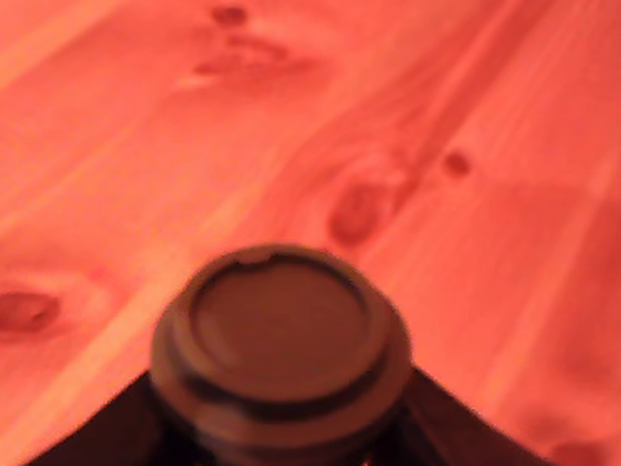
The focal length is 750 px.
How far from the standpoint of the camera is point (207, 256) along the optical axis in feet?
0.738

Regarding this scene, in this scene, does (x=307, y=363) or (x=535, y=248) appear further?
(x=535, y=248)

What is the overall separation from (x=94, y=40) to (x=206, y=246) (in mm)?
104

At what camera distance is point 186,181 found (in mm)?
241

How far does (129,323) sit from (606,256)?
148 mm

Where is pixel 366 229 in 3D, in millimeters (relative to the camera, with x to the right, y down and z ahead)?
(17, -1, 239)

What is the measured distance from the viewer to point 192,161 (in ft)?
0.809

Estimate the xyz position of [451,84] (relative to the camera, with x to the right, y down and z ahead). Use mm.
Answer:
(53, -56, 286)

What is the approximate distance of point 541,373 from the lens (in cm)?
21.7

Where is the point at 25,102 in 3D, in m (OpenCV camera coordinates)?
(-0.098, -0.045, 0.252)

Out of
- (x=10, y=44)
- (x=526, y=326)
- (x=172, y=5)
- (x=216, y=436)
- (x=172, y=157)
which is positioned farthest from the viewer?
(x=172, y=5)

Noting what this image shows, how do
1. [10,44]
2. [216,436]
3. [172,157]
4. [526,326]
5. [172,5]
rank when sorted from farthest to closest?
[172,5] > [10,44] > [172,157] > [526,326] > [216,436]

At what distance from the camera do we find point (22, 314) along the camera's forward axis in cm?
20.5

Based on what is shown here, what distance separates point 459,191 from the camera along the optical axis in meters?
0.254

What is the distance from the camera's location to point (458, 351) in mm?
218

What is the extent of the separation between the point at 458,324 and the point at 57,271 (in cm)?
11.7

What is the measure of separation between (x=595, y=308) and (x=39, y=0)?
0.747 feet

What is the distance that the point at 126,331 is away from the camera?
20.7 cm

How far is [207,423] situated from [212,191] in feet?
0.511

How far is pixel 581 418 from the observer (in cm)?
21.1

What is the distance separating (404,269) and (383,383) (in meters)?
0.137

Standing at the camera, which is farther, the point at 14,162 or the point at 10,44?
the point at 10,44

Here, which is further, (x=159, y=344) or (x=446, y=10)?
(x=446, y=10)
